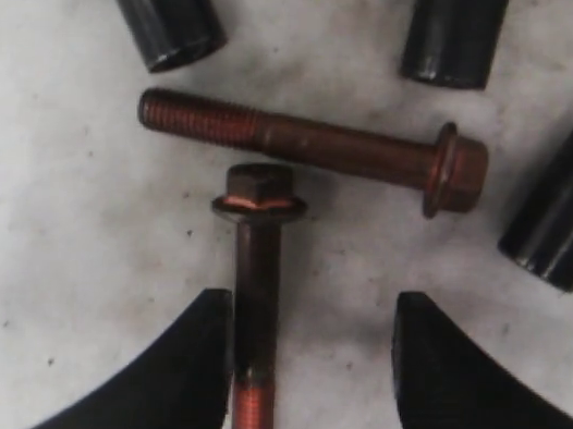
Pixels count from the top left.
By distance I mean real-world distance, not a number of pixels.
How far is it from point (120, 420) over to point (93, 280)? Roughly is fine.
~0.07 meters
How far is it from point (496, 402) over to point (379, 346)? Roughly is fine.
~0.06 meters
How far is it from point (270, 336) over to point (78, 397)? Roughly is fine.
~0.06 meters
